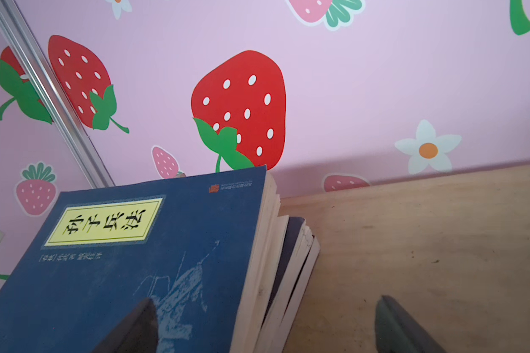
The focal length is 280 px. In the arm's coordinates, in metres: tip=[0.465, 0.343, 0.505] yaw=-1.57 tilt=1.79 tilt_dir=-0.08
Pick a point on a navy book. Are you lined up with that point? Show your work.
Navy book: at (159, 240)
Spot straight below the gripper: below the picture
Gap right in the picture ≈ -0.069 m
Gap up in the picture ≈ 0.082 m
Picture right, in the arm's axes = (cos(yaw), sin(yaw)) = (cos(-1.57), sin(-1.57)) = (0.001, -1.000)
Picture up, in the arm's axes = (-sin(yaw), cos(yaw)) = (1.000, 0.001)
Move = gap right × picture right + gap up × picture up = -0.069 × (0.001, -1.000) + 0.082 × (1.000, 0.001) = (0.082, 0.069) m
Goal = tip + move = (0.465, 0.343) + (0.082, 0.069) = (0.547, 0.412) m
Length of the move = √(0.082² + 0.069²) = 0.107 m
Lined up (within 0.02 m)? 0.107 ≥ 0.02, so no
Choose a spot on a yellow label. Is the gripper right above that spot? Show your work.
Yellow label: at (109, 223)
Spot straight below the gripper: below the picture
Gap right in the picture ≈ -0.113 m
Gap up in the picture ≈ 0.110 m
Picture right, in the arm's axes = (cos(yaw), sin(yaw)) = (cos(-1.57), sin(-1.57)) = (0.001, -1.000)
Picture up, in the arm's axes = (-sin(yaw), cos(yaw)) = (1.000, 0.001)
Move = gap right × picture right + gap up × picture up = -0.113 × (0.001, -1.000) + 0.110 × (1.000, 0.001) = (0.110, 0.113) m
Goal = tip + move = (0.465, 0.343) + (0.110, 0.113) = (0.575, 0.456) m
Length of the move = √(0.110² + 0.113²) = 0.158 m
Lined up (within 0.02 m)? 0.158 ≥ 0.02, so no
